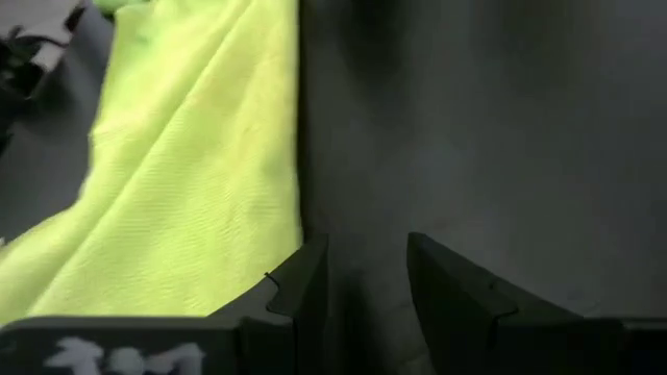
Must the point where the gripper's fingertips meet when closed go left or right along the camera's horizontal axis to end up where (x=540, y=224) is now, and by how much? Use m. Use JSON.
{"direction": "right", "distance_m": 0.055}

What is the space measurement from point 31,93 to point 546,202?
37.3cm

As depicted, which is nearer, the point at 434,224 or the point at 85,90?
the point at 434,224

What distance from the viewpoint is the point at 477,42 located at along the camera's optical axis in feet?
0.54

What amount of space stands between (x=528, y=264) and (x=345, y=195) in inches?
2.72

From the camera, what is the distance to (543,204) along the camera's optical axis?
111 millimetres

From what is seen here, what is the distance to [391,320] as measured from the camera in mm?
106

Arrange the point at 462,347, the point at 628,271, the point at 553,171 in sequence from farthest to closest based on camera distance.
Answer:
the point at 553,171
the point at 628,271
the point at 462,347

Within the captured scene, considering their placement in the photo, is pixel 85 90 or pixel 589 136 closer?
pixel 589 136

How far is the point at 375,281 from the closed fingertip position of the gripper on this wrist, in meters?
0.01

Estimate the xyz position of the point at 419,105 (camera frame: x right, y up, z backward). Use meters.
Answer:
(0.039, 0.037, -0.153)

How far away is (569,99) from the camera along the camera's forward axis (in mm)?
130

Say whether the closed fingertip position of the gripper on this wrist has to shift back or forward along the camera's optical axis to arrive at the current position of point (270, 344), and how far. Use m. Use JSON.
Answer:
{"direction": "back", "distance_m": 0.065}

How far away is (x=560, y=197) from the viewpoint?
110 millimetres

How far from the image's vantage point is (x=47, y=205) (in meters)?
0.21

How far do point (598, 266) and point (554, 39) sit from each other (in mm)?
107

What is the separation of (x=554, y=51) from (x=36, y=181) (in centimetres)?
31.5

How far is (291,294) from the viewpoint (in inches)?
2.57

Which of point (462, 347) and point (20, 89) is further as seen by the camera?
point (20, 89)

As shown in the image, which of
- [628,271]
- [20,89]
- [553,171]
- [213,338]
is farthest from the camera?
[20,89]

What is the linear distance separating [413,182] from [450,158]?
18mm

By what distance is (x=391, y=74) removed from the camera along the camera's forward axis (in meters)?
0.17

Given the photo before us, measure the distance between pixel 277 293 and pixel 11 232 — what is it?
23.0 centimetres

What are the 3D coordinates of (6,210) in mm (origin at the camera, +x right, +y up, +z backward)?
(-217, -15, -220)

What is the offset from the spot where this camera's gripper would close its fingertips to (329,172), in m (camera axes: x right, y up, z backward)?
(-0.013, 0.025, -0.039)

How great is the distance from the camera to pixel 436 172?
5.15 inches

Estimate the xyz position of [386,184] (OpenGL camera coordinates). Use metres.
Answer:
(0.020, 0.001, -0.135)
